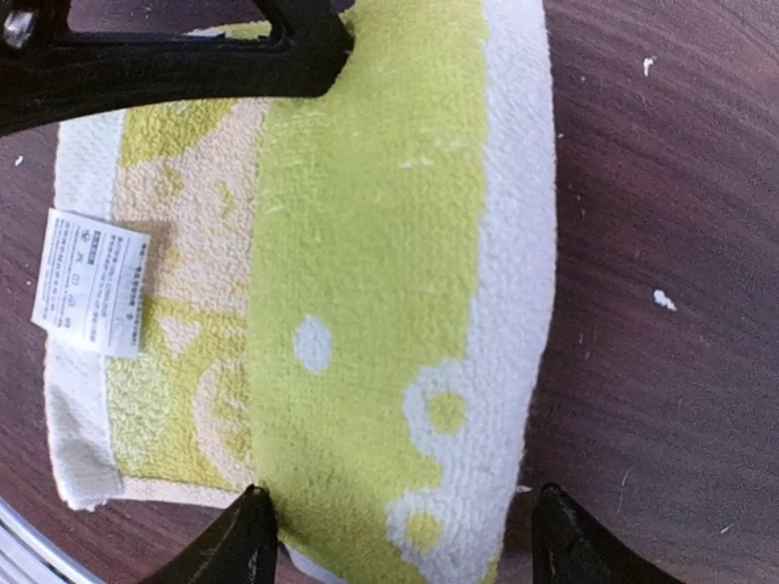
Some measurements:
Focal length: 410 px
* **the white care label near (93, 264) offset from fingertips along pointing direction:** 2.4 cm
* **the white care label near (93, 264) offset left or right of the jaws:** left: 8.4 cm
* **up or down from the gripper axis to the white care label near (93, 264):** up
